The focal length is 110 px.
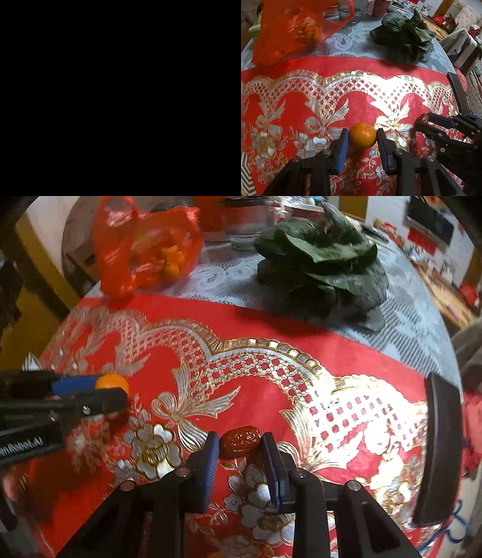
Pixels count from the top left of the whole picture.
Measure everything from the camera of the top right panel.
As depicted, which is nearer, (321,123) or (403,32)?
(321,123)

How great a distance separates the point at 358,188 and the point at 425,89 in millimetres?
227

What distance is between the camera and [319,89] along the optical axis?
163 millimetres

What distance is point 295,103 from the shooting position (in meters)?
0.146

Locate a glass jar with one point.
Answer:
(360, 7)

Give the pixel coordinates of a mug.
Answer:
(380, 8)

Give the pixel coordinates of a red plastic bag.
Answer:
(294, 21)

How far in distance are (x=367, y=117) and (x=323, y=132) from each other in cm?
6.9

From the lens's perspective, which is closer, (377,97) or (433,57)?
(377,97)

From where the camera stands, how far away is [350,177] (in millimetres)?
118

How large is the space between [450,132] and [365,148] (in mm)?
215

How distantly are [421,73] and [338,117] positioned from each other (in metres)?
0.209

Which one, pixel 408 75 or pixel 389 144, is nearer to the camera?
pixel 389 144

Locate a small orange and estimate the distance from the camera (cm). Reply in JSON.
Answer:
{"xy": [363, 138], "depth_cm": 10.4}

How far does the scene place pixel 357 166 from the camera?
0.418 feet

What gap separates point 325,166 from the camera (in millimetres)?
60

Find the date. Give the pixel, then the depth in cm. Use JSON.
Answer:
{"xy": [424, 118], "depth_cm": 15.8}

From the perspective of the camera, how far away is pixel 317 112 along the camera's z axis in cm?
14.8

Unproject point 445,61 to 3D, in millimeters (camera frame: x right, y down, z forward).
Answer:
(316, -145, 294)

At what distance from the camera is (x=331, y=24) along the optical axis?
0.595 feet

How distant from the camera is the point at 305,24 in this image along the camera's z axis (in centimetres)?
20.1

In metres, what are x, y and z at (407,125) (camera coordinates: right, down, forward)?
(0.078, 0.045, 0.164)
